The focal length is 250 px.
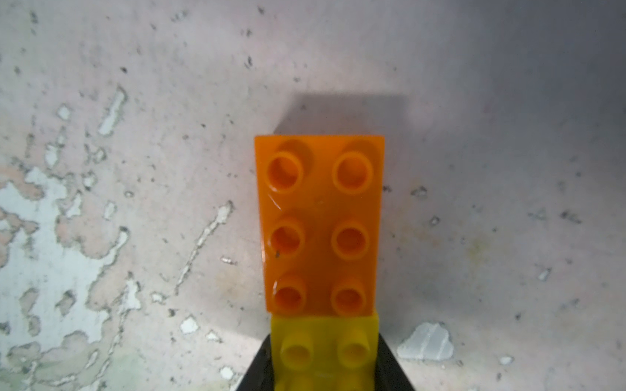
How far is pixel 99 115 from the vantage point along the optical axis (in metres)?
0.09

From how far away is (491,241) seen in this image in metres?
0.09

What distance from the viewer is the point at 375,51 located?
75 millimetres

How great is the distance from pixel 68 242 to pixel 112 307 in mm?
30

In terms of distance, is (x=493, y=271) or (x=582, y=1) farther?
(x=493, y=271)

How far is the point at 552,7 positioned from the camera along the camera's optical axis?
0.225ft

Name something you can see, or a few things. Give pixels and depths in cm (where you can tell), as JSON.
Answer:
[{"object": "orange brick", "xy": [320, 224]}, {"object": "yellow brick", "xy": [323, 354], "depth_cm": 7.4}, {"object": "desk", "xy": [113, 85], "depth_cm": 8.4}]

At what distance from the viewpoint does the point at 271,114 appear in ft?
0.27

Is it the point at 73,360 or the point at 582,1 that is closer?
the point at 582,1

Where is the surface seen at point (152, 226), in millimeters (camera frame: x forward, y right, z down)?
(95, -60, 11)

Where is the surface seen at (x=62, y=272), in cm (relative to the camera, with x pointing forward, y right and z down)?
(10.3, -10.2, 2.9)

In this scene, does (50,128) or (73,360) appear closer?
(50,128)

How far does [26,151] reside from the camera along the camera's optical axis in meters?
0.09

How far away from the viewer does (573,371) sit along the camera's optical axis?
0.311ft

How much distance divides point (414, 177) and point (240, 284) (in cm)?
7.4

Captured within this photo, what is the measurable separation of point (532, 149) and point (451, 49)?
0.04 metres

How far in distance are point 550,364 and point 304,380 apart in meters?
0.10

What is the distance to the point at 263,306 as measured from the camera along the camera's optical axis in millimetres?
99
